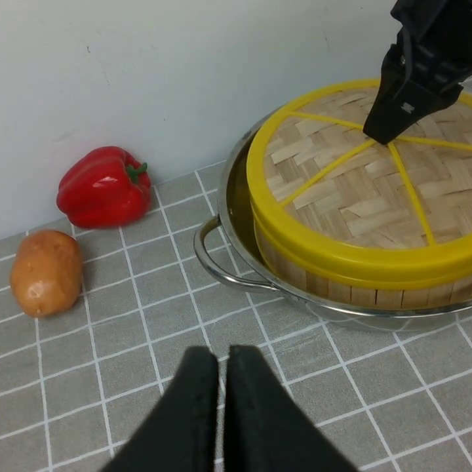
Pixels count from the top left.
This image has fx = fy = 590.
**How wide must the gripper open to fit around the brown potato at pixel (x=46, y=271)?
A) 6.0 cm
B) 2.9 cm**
A) 6.0 cm

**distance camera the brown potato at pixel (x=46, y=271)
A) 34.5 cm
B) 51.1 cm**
B) 51.1 cm

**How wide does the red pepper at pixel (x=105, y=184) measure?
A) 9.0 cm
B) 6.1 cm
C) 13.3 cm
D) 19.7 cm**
A) 9.0 cm

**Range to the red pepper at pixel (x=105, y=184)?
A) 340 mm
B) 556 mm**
B) 556 mm

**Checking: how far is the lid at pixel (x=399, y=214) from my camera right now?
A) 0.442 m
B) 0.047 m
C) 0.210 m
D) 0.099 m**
A) 0.442 m

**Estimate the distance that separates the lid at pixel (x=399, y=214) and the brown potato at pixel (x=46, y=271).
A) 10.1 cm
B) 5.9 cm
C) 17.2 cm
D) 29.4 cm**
D) 29.4 cm

